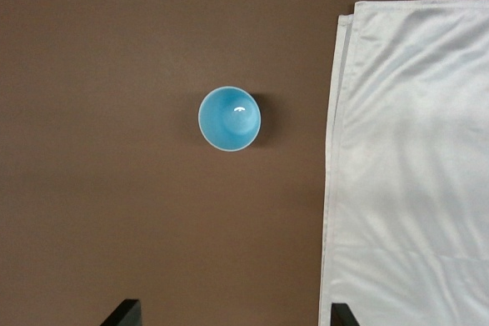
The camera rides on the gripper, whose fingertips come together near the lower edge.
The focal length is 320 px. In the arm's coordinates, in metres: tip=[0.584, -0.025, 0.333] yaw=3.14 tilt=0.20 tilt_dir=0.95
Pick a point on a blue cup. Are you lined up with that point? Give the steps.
Blue cup: pixel (229, 112)
Spot straight below the gripper: (276, 180)
Gap right in the picture ≈ -0.066 m
Gap up in the picture ≈ 0.101 m
Picture right, in the arm's axes = (cos(yaw), sin(yaw)) = (cos(3.14), sin(3.14)) = (-1.000, 0.002)
Picture up, in the arm's axes = (-sin(yaw), cos(yaw)) = (-0.002, -1.000)
Move = gap right · picture right + gap up · picture up = -0.066 · (-1.000, 0.002) + 0.101 · (-0.002, -1.000) = (0.066, -0.101) m
Target = tip + move = (0.584, -0.025) + (0.066, -0.101) = (0.650, -0.126) m
Distance to move = √(0.066² + (-0.101)²) = 0.121 m
Lined up (within 0.02 m)? 0.121 ≥ 0.02, so no
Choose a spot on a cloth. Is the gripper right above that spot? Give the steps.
Cloth: pixel (421, 243)
Spot straight below the gripper: (276, 180)
Gap right in the picture ≈ 0.222 m
Gap up in the picture ≈ -0.098 m
Picture right, in the arm's axes = (cos(yaw), sin(yaw)) = (cos(3.14), sin(3.14)) = (-1.000, 0.002)
Picture up, in the arm's axes = (-sin(yaw), cos(yaw)) = (-0.002, -1.000)
Move = gap right · picture right + gap up · picture up = 0.222 · (-1.000, 0.002) + (-0.098) · (-0.002, -1.000) = (-0.222, 0.098) m
Target = tip + move = (0.584, -0.025) + (-0.222, 0.098) = (0.362, 0.073) m
Distance to move = √((-0.222)² + 0.098²) = 0.243 m
Lined up (within 0.02 m)? 0.243 ≥ 0.02, so no
